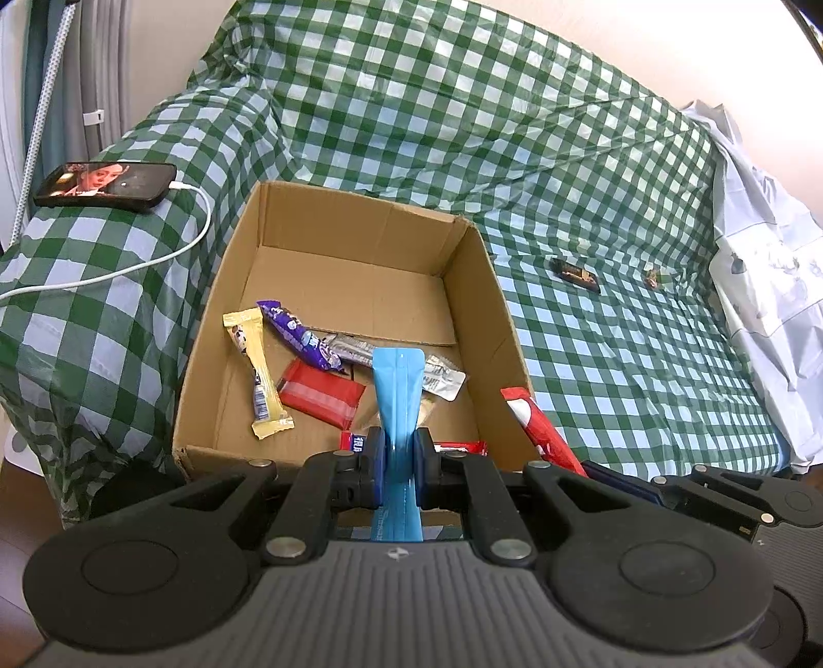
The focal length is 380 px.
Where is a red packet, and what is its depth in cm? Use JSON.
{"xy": [329, 397], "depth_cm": 36.9}
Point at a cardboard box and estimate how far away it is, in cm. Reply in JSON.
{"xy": [384, 272], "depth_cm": 52.9}
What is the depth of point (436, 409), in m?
0.406
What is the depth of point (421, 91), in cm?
62.8
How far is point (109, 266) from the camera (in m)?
0.250
